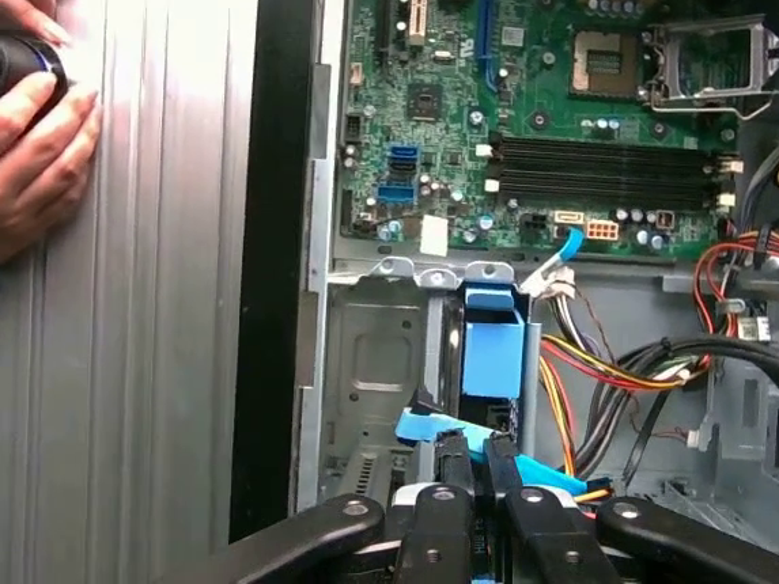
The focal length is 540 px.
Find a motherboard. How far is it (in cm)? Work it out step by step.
Position in the image: (551, 82)
Opposite edges: (347, 88), (763, 97)
Apparent span = sqrt((763 - 347)^2 + (97 - 88)^2) = 416 px
Actual span: about 24.7 cm
Depth = focal length * actual span / apparent span = 540 * 24.7 / 416 = 32.1 cm
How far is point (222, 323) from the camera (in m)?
0.35
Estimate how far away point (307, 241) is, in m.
0.18
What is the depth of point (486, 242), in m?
0.33
